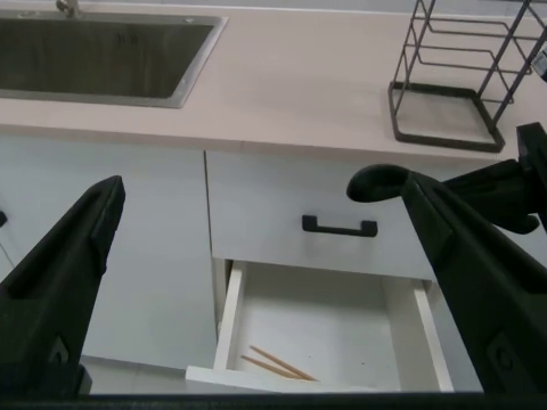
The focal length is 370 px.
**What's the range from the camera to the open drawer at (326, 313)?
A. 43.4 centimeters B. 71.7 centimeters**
B

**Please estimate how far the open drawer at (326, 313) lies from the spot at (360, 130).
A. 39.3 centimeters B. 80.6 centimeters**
A

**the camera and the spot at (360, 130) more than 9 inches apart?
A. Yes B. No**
A

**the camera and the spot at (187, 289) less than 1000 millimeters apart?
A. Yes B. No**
A

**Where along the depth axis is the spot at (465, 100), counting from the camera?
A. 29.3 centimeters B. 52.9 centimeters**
B

